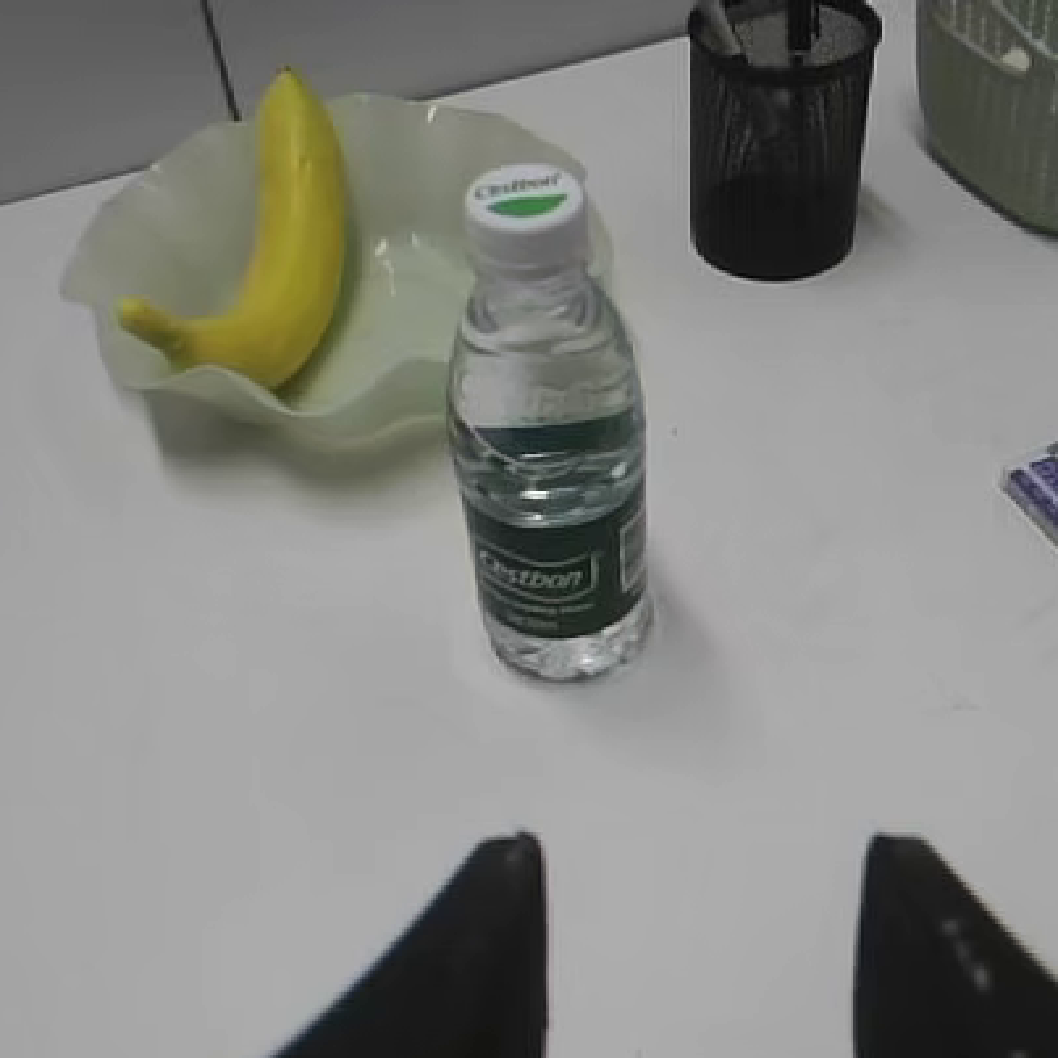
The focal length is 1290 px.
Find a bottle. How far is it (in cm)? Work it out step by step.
Location: (544, 434)
Edges: (450, 426), (644, 416)
Apparent size = √((644 − 450)² + (426 − 416)²) = 194 px
Real size ≈ 5.6 cm
Distance = focal length × real size / apparent size = 1290 × 5.6 / 194 = 37.2 cm
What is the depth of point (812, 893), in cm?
38.5
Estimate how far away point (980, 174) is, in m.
0.608
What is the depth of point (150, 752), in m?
0.421
